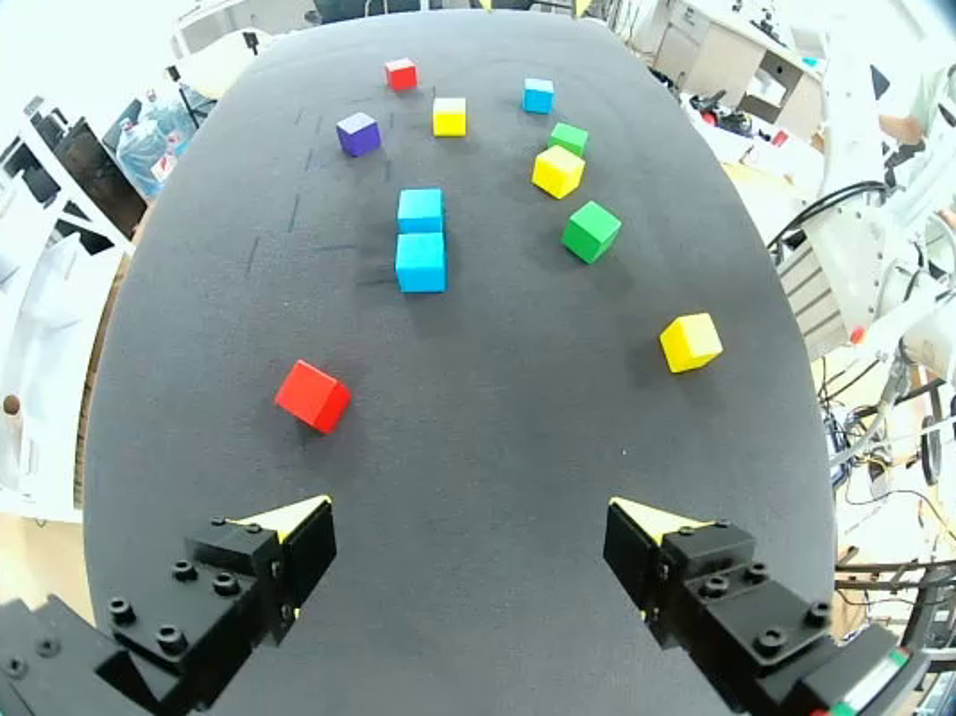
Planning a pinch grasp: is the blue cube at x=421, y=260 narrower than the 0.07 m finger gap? yes
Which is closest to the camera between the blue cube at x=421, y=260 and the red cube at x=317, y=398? Between the blue cube at x=421, y=260 and the red cube at x=317, y=398, the one more in the foreground is the red cube.
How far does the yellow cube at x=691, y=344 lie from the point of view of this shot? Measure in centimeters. The z-distance from the camera to the yellow cube at x=691, y=344 is 21.5 cm.
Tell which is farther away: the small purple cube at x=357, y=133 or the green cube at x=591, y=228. Between the small purple cube at x=357, y=133 and the green cube at x=591, y=228, the one lying at greater depth is the small purple cube.
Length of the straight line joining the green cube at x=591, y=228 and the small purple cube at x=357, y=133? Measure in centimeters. The real-world distance between the green cube at x=591, y=228 and the small purple cube at x=357, y=133 is approximately 22.5 cm.
